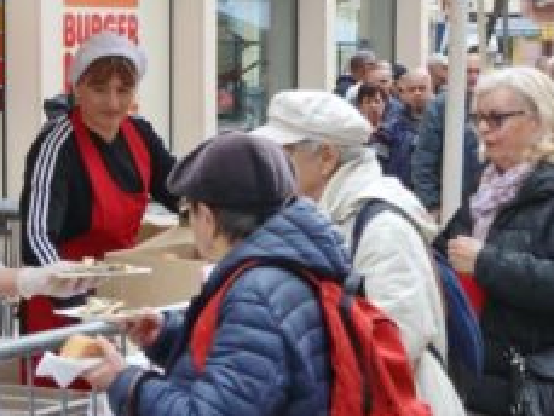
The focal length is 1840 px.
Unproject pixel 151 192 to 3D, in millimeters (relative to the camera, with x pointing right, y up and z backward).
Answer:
(-428, 54, -6253)

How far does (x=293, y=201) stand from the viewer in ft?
13.2

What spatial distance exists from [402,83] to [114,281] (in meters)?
7.41

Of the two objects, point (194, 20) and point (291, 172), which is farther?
point (194, 20)

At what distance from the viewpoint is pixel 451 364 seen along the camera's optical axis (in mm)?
5249

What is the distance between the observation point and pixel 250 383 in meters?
3.70

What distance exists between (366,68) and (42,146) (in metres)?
8.31

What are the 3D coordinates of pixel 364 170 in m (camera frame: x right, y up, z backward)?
(0.23, 0.10, -4.82)

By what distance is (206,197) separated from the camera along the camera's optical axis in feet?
12.9

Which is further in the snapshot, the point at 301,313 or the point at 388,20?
the point at 388,20

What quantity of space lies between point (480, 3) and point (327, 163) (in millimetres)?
2330

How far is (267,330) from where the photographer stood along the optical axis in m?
3.74

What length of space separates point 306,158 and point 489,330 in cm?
94

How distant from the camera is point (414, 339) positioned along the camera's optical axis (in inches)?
179

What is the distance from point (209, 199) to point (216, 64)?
49.2 ft

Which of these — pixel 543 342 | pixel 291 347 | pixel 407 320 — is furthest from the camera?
pixel 543 342

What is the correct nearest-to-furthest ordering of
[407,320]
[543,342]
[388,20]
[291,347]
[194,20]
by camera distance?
[291,347]
[407,320]
[543,342]
[194,20]
[388,20]

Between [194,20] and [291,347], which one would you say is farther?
[194,20]

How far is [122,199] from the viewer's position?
236 inches

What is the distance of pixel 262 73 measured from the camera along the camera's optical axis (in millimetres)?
20463

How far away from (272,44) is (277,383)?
1710 centimetres

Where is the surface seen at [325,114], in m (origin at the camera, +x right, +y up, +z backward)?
(0.13, 0.24, -4.81)

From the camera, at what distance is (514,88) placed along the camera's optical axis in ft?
17.5
